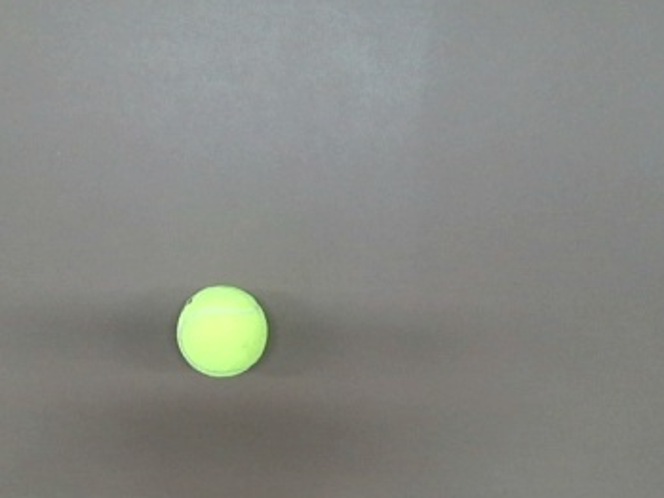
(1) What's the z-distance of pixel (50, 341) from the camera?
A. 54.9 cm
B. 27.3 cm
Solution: A
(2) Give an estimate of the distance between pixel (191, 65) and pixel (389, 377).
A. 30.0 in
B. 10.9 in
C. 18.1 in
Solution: B
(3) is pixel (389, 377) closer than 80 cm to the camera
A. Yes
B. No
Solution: A
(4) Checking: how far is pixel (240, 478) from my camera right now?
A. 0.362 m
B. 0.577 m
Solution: B
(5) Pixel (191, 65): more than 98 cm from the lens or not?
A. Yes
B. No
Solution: B
